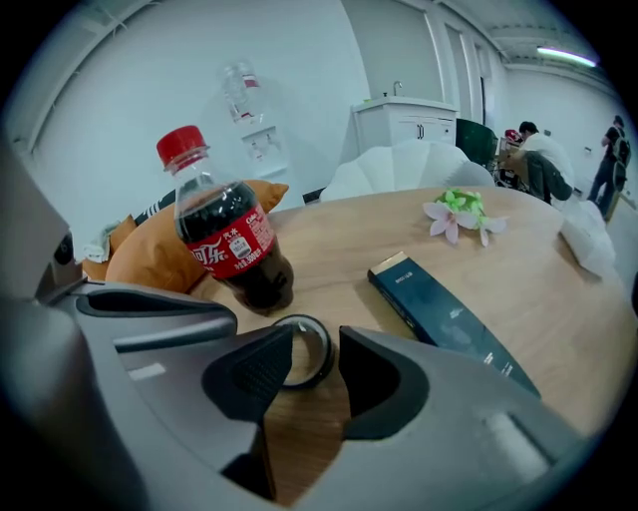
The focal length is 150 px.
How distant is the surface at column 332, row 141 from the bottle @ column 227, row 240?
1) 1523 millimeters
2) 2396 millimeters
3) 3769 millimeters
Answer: 1
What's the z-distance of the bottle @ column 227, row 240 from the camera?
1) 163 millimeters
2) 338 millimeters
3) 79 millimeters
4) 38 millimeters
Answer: 3
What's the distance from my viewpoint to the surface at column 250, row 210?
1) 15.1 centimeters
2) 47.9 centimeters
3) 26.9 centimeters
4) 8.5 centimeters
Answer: 4
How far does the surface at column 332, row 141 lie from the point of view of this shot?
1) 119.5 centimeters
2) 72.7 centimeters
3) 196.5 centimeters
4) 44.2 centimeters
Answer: 1
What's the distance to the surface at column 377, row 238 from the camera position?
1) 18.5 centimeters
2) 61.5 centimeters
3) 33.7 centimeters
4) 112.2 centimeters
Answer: 1
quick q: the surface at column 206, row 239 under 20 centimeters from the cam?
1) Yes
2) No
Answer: 1
